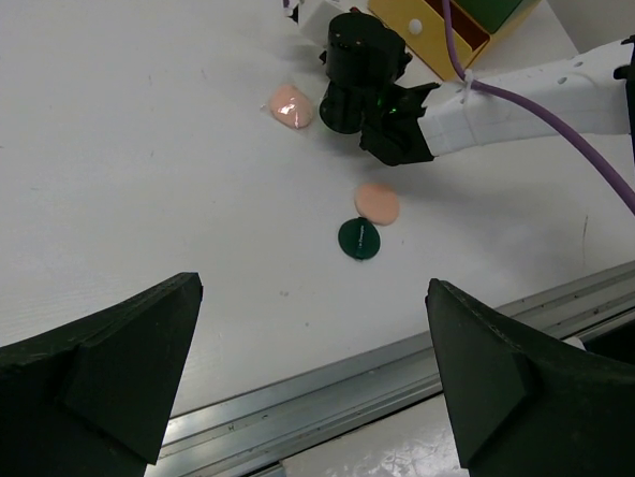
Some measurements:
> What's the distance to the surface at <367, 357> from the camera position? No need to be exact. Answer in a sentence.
The depth at the surface at <367, 357> is 451 mm.
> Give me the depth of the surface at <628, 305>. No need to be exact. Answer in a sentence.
The camera sees the surface at <628, 305> at a depth of 585 mm.
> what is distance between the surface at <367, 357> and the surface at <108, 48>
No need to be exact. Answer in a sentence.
The vector from the surface at <367, 357> to the surface at <108, 48> has a length of 465 mm.
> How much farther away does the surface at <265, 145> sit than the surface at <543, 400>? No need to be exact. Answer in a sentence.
Seen from the camera, the surface at <265, 145> lies further off than the surface at <543, 400> by about 441 mm.
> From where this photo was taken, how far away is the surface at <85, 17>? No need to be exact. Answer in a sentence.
The z-distance from the camera to the surface at <85, 17> is 507 mm.
